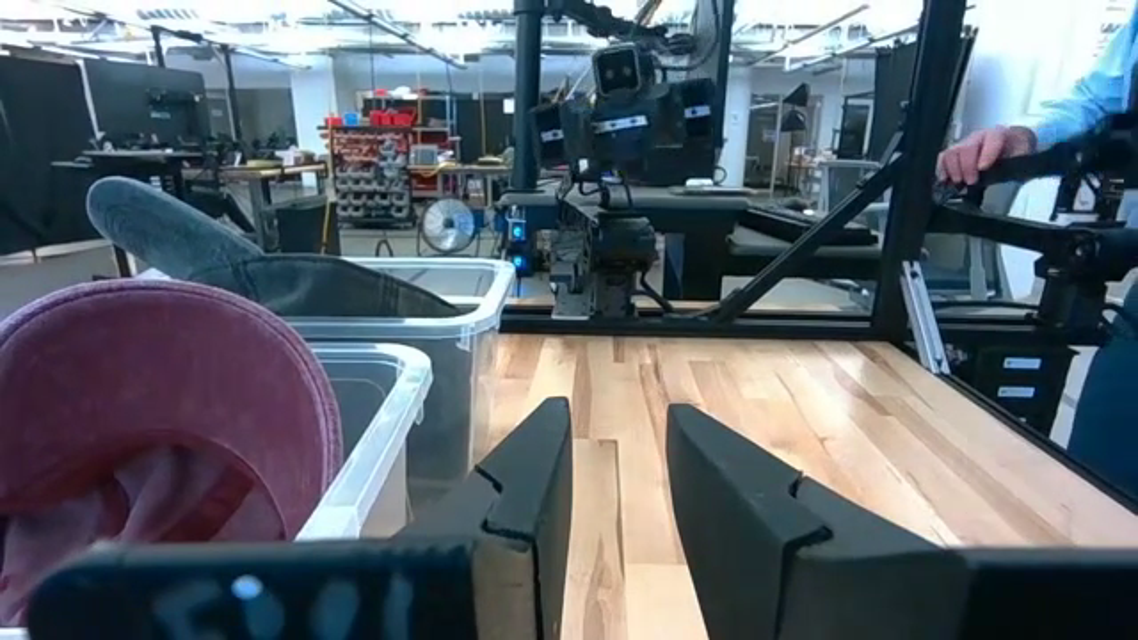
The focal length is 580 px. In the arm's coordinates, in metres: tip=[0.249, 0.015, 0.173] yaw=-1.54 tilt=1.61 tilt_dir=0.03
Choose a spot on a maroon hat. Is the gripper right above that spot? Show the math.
Maroon hat: pixel (162, 409)
Where the gripper would land: below the picture
Gap right in the picture ≈ -0.176 m
Gap up in the picture ≈ 0.110 m
Picture right, in the arm's axes = (cos(yaw), sin(yaw)) = (cos(-1.54), sin(-1.54)) = (0.031, -1.000)
Picture up, in the arm's axes = (-sin(yaw), cos(yaw)) = (1.000, 0.031)
Move = gap right × picture right + gap up × picture up = -0.176 × (0.031, -1.000) + 0.110 × (1.000, 0.031) = (0.105, 0.179) m
Target = tip + move = (0.249, 0.015) + (0.105, 0.179) = (0.354, 0.194) m
Distance to move = √(0.105² + 0.179²) = 0.208 m
Lined up (within 0.02 m)? 0.208 ≥ 0.02, so no
